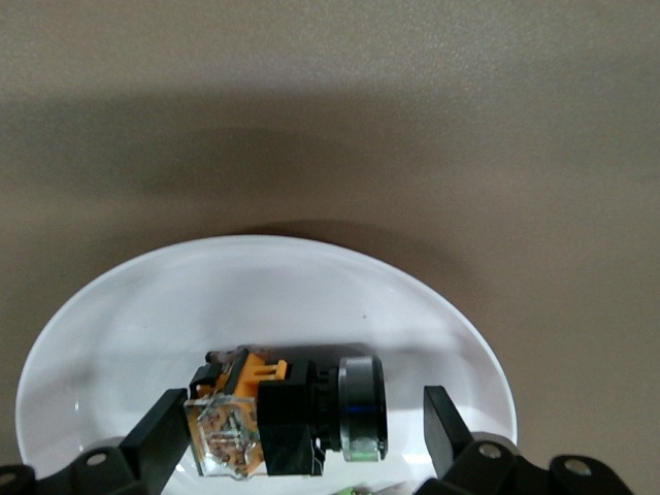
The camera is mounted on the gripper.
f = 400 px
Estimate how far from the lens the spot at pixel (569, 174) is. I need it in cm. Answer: That's 13.4 cm.
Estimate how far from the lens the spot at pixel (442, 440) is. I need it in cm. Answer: That's 12.3 cm.
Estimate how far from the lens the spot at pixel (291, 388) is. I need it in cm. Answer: That's 13.3 cm.
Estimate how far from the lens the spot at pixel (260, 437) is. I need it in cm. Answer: That's 13.2 cm.
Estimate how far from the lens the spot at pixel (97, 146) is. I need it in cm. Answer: That's 13.0 cm.
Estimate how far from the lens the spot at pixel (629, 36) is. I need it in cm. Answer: That's 11.9 cm.
